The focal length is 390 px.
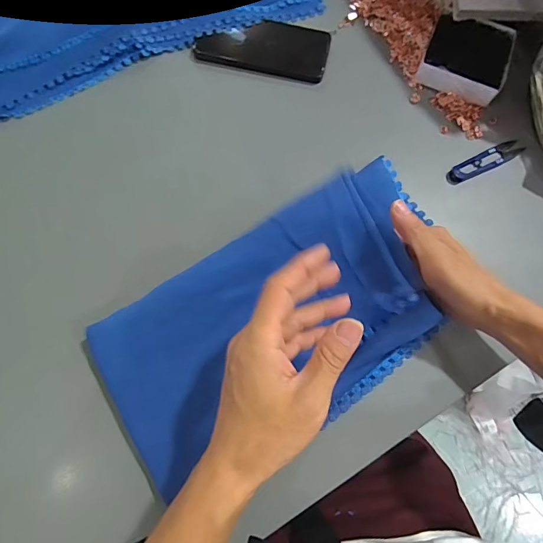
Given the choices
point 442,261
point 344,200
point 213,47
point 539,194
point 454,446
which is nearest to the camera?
point 442,261

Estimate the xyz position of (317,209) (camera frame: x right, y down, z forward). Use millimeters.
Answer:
(43, -58, 361)

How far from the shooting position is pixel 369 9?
0.52 meters

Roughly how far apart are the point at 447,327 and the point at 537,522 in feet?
2.97

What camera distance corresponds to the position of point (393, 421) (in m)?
0.37

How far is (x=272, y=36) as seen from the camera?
1.638 ft

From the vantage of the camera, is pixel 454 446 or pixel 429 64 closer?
pixel 429 64

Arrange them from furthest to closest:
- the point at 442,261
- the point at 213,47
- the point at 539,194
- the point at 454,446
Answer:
the point at 454,446
the point at 213,47
the point at 539,194
the point at 442,261

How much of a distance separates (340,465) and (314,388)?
156 millimetres

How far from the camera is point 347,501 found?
0.44 meters

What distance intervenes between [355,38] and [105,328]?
0.47m

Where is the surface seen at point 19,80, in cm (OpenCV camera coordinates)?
(-29.4, -22.3, 45.3)

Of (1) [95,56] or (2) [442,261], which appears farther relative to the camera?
(1) [95,56]

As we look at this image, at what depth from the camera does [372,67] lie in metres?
0.49

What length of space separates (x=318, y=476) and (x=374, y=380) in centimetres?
10.0

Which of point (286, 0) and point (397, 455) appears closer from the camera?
point (397, 455)

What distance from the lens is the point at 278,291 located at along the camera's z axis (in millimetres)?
257

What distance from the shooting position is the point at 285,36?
50.0 centimetres

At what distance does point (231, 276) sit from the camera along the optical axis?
0.37 metres

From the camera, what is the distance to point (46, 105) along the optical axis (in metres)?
0.46

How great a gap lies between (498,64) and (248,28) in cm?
31.4

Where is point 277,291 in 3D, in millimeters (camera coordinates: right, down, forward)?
(4, 13, 256)
